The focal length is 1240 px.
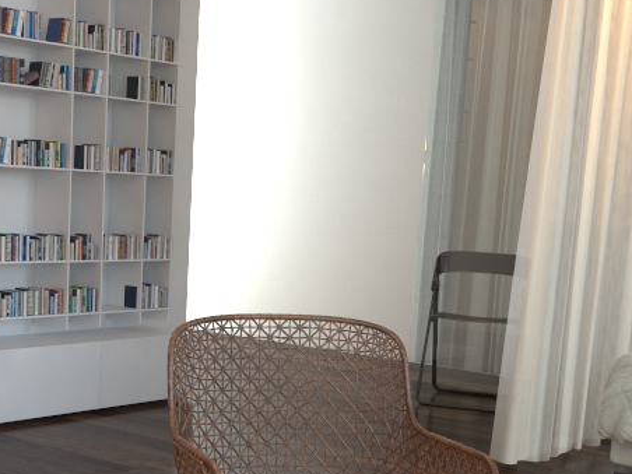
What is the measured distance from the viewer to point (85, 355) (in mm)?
5420

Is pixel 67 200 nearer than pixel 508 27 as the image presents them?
No

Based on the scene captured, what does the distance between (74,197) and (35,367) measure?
0.92m

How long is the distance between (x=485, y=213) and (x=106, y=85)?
233cm

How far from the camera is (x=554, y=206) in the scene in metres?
3.76

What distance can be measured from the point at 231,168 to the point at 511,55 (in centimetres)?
504

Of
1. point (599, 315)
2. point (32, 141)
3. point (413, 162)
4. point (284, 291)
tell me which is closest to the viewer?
point (599, 315)

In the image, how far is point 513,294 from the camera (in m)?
3.83

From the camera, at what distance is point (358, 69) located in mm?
8140

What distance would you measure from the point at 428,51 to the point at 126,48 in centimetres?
262

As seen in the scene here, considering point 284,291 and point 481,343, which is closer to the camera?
point 481,343

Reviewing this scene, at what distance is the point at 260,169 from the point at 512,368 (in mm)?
4953

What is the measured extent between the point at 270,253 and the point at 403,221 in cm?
108

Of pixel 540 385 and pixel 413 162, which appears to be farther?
pixel 413 162

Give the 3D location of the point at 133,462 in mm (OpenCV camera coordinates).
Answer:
(-688, 842, 4576)

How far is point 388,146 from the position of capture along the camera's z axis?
8.01m

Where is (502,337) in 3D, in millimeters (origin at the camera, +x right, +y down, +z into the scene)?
(576, 312, 3847)

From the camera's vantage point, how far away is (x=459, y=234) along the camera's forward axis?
3942mm

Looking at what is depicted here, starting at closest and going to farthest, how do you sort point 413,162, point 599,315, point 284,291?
1. point 599,315
2. point 413,162
3. point 284,291

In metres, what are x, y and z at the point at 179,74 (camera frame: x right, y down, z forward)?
(-0.68, -0.80, 6.33)

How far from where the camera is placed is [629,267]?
11.9 ft

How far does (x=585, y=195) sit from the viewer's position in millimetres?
3701

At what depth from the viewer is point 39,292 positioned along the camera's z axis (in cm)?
539
